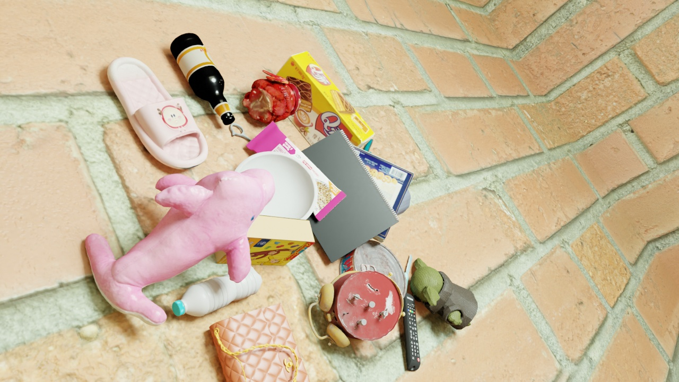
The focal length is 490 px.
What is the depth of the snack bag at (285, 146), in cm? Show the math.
Opposite edges: (259, 133), (333, 209)
True size ≈ 19.3 cm
Size in pixels = √((333 − 259)² + (209 − 133)²) = 106 px
Distance from the camera = focal length × true size / size in pixels = 490 × 19.3 / 106 = 89.2 cm
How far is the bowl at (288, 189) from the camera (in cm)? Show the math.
Opposite edges: (235, 171), (308, 171)
True size ≈ 12.7 cm
Size in pixels = 308 − 235 = 73 px
Distance from the camera = focal length × true size / size in pixels = 490 × 12.7 / 73 = 85.2 cm
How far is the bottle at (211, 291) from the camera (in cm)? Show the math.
Opposite edges: (172, 311), (260, 275)
True size ≈ 13.4 cm
Size in pixels = √((260 − 172)² + (311 − 275)²) = 95 px
Distance from the camera = focal length × true size / size in pixels = 490 × 13.4 / 95 = 69.1 cm
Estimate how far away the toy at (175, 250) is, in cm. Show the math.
Opposite edges: (94, 280), (274, 183)
True size ≈ 26.2 cm
Size in pixels = √((274 − 94)² + (280 − 183)²) = 204 px
Distance from the camera = focal length × true size / size in pixels = 490 × 26.2 / 204 = 62.9 cm
